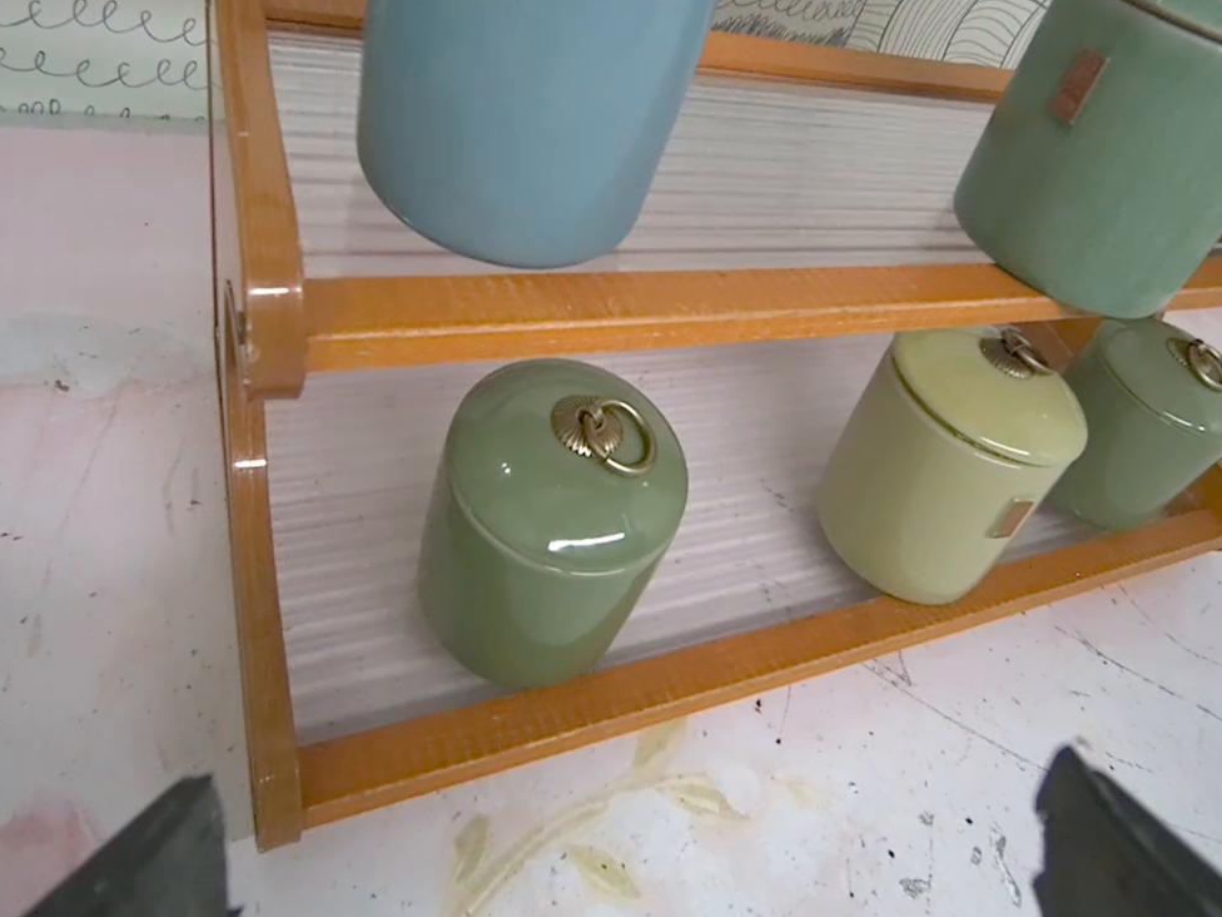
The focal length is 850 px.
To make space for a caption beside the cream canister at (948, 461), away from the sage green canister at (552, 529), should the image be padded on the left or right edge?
right
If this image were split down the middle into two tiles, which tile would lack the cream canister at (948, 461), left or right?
left
